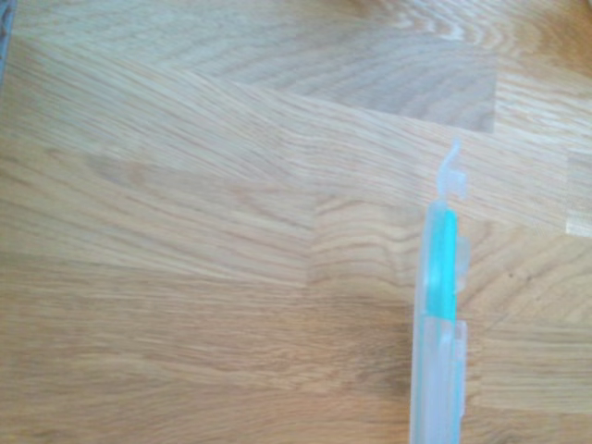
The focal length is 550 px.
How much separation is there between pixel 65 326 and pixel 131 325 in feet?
0.093

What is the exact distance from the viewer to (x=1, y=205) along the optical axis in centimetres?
25.1

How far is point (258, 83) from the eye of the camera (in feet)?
0.950

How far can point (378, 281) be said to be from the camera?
0.958 ft

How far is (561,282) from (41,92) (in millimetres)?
292

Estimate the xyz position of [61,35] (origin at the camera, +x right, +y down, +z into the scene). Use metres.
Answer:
(-0.116, -0.091, 0.267)

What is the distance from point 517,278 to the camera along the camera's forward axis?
313mm

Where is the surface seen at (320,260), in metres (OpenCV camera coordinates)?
(0.008, 0.018, 0.285)

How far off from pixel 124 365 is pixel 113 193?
80 mm

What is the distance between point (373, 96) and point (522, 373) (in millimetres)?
172

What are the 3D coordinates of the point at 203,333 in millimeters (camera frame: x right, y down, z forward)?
(-48, 52, 266)

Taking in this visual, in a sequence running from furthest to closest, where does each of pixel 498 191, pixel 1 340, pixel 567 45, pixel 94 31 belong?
pixel 567 45 → pixel 498 191 → pixel 94 31 → pixel 1 340

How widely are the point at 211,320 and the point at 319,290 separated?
0.056 metres

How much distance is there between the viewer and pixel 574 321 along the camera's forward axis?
0.318 m

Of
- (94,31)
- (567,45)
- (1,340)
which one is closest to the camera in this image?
(1,340)

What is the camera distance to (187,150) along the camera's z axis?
27.6 cm

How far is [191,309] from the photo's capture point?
0.873 feet

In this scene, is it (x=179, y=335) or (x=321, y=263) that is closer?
(x=179, y=335)

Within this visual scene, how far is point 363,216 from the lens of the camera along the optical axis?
295 millimetres

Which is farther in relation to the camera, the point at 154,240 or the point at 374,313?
the point at 374,313

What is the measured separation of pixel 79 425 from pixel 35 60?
0.554 ft

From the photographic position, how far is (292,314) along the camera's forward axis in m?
0.278

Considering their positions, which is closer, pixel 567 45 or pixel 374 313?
pixel 374 313
